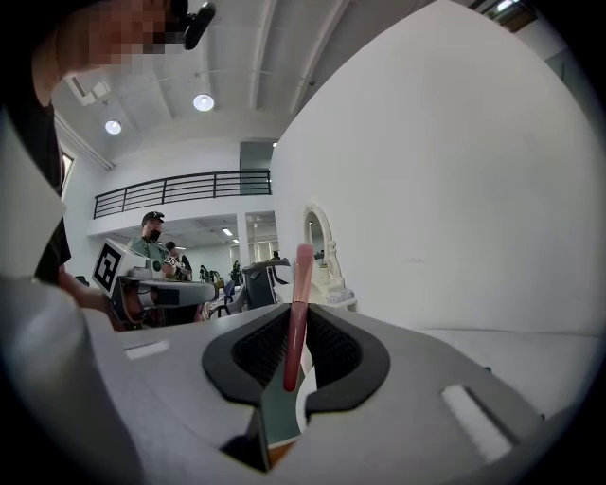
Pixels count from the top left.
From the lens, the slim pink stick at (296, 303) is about 0.10 m away.
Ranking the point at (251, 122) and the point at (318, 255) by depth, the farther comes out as the point at (251, 122).
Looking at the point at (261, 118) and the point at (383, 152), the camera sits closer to the point at (383, 152).
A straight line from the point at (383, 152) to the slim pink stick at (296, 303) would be 0.80 m long.
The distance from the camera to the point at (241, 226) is 3.35 m.
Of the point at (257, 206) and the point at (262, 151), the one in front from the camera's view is the point at (257, 206).
